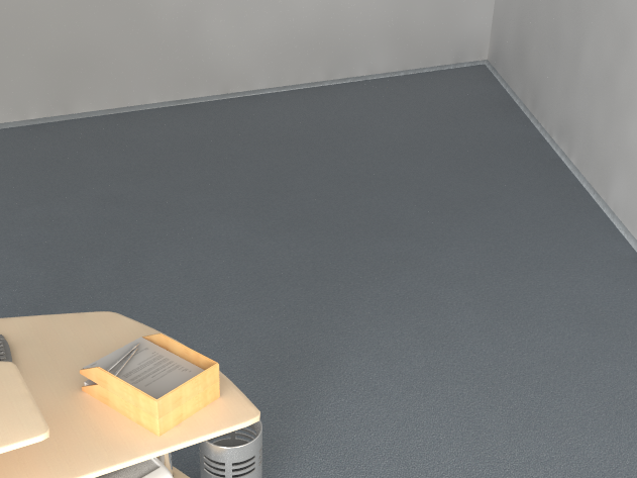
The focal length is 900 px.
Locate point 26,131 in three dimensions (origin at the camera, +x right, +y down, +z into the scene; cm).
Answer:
(-202, -74, 632)

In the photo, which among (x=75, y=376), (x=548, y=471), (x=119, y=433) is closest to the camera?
(x=119, y=433)

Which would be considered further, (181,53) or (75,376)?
(181,53)

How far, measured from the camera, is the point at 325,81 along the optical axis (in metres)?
7.59

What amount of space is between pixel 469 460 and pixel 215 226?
227cm

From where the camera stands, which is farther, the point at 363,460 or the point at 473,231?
the point at 473,231

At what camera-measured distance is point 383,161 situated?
610 cm

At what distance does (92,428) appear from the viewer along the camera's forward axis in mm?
2333

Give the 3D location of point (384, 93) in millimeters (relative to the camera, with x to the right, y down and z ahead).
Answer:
(545, -1198, 7455)

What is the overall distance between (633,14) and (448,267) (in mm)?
1882

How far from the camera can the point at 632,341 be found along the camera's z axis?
4.17 metres

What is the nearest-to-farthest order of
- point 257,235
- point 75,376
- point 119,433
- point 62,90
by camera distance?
point 119,433 → point 75,376 → point 257,235 → point 62,90

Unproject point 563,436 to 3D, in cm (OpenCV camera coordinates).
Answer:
(98, 79, 352)

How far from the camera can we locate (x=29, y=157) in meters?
5.91

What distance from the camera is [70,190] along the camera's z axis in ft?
17.9

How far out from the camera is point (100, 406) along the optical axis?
242cm

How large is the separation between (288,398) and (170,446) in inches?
56.2

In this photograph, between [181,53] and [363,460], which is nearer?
[363,460]

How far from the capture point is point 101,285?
14.6 feet

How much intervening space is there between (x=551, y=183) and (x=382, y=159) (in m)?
1.15

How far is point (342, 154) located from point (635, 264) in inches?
85.6

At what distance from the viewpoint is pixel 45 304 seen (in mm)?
4279

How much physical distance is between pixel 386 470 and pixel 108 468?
138cm
